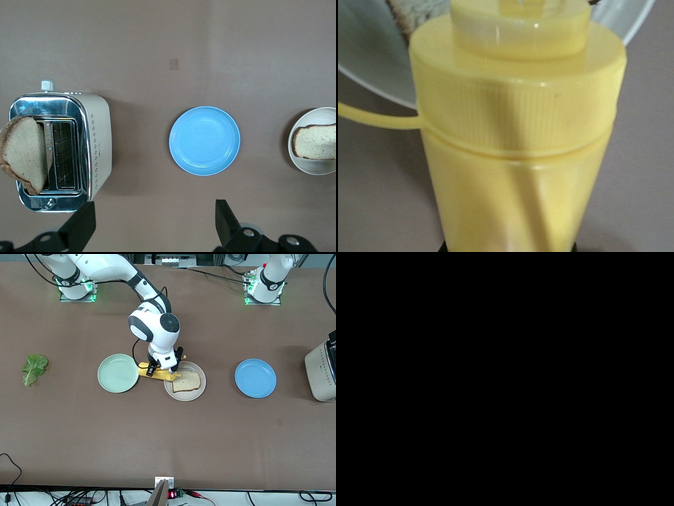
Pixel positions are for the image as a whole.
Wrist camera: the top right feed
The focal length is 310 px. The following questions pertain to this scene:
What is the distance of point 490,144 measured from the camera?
72mm

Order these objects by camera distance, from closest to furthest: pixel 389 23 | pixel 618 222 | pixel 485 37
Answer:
pixel 485 37, pixel 389 23, pixel 618 222

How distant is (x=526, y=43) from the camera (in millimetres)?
69

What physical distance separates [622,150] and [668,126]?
0.125 ft

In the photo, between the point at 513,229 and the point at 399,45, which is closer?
the point at 513,229

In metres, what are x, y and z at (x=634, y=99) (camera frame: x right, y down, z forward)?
(0.087, -0.018, 0.207)

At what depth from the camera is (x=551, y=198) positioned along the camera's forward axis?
0.272 ft

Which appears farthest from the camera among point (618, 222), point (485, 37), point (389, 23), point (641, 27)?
point (618, 222)

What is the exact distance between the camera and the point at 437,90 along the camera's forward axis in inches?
2.81

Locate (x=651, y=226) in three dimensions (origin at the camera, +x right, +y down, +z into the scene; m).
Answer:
(0.116, 0.080, 0.237)

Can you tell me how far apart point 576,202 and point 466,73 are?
53mm

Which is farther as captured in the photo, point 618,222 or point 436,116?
point 618,222

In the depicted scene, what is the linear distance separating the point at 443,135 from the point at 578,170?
3.6 centimetres

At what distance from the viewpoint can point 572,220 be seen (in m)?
0.098

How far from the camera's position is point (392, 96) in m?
0.171

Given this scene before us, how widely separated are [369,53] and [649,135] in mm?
184

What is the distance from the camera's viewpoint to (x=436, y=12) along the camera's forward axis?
0.549ft

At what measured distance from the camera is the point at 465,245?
3.92 inches

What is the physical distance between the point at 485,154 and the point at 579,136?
0.075 ft

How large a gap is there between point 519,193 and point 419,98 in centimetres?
3.4

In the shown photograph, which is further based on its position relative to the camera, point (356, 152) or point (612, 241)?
point (612, 241)

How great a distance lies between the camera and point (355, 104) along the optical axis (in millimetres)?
193

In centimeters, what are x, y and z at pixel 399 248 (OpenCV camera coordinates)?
(-7.5, 8.7, 22.2)
